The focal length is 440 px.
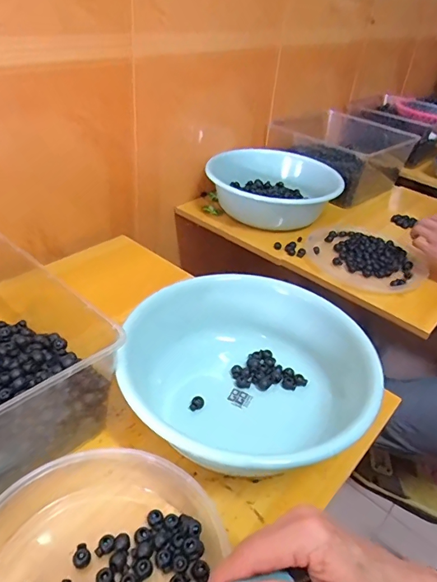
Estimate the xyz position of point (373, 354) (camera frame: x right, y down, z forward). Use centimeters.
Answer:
(18.8, 7.7, 53.1)

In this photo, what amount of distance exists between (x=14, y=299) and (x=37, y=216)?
171 mm

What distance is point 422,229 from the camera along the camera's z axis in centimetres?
82.1

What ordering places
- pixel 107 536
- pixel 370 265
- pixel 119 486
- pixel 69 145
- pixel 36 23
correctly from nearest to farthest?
pixel 107 536, pixel 119 486, pixel 36 23, pixel 69 145, pixel 370 265

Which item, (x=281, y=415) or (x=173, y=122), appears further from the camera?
(x=173, y=122)

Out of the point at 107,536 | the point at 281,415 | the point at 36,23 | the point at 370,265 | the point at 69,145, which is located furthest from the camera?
the point at 370,265

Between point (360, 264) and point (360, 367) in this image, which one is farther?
point (360, 264)

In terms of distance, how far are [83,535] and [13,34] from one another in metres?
0.646

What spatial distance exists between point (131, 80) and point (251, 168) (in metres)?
0.387

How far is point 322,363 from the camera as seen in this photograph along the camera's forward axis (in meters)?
0.600

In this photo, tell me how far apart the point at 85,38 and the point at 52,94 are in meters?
0.099

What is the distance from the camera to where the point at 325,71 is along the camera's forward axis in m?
1.207

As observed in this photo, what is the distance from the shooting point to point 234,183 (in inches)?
41.78

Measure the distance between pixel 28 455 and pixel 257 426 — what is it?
0.262 meters

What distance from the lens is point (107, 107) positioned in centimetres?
75.6

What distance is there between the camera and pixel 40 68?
66.1cm

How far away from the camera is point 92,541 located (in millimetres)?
416

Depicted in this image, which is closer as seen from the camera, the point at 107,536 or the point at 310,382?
the point at 107,536

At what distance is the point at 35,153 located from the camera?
716 millimetres

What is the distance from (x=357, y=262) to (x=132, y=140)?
48.9 centimetres

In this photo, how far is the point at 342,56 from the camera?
3.781ft

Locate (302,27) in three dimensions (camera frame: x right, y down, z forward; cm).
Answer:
(25.4, -79.8, 132.6)

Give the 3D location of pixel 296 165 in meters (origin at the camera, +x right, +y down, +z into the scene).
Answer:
(0.184, -0.299, 1.040)
